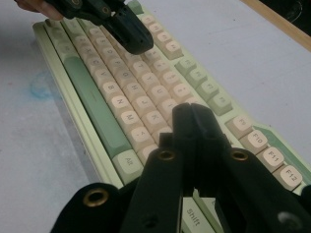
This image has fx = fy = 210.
between the surface at (267, 182) and the keys at (112, 91) which is further from camera
=> The keys at (112, 91)
what depth is the faint blue stain at (41, 85) at
Measure in cm.
=> 23 centimetres
Guess how far the surface at (45, 86) is from the lens. Measure in cm.
=> 23 centimetres
Which one is more in the foreground, the surface at (227, 79) or the surface at (305, 27)?
=> The surface at (227, 79)
How far does the surface at (15, 222) lie from the point of view of this shot in cm?
=> 16 centimetres
How far away does the surface at (106, 127) sit from the point where this was shot in cm?
=> 18 centimetres
Let me know the depth of the surface at (211, 159). Measure in cm.
=> 8 centimetres
